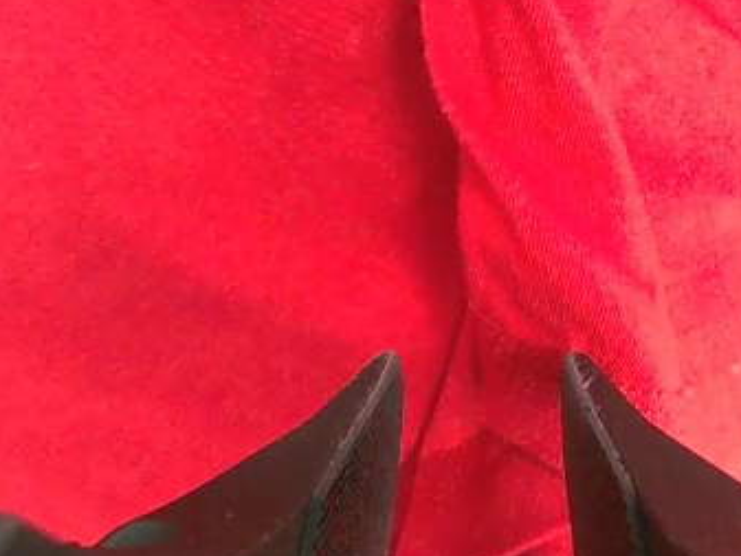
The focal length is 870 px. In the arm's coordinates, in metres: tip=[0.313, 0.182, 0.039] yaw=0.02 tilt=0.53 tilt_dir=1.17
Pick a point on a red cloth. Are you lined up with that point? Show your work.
Red cloth: at (737, 62)
Going straight down, the gripper lands at: (451, 311)
Gap right in the image ≈ 0.056 m
Gap up in the image ≈ 0.047 m
Image right, in the arm's axes = (cos(yaw), sin(yaw)) = (cos(0.02), sin(0.02)) = (1.000, 0.020)
Image up, in the arm's axes = (-sin(yaw), cos(yaw)) = (-0.020, 1.000)
Move = gap right × image right + gap up × image up = 0.056 × (1.000, 0.020) + 0.047 × (-0.020, 1.000) = (0.055, 0.048) m
Goal = tip + move = (0.313, 0.182) + (0.055, 0.048) = (0.368, 0.230) m
Distance to move = √(0.055² + 0.048²) = 0.073 m
Lined up (within 0.02 m)? 0.073 ≥ 0.02, so no
